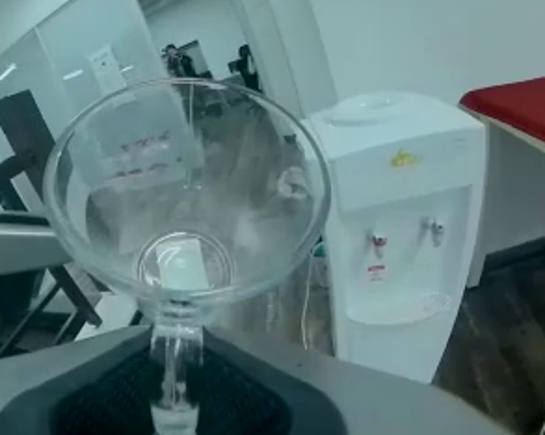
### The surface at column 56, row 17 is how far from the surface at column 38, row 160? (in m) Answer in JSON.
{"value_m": 2.42}

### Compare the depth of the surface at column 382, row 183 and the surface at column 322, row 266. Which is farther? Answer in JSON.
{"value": "surface at column 322, row 266"}

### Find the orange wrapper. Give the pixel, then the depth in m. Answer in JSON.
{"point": null, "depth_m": null}

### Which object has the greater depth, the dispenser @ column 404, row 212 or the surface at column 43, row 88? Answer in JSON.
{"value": "surface at column 43, row 88"}

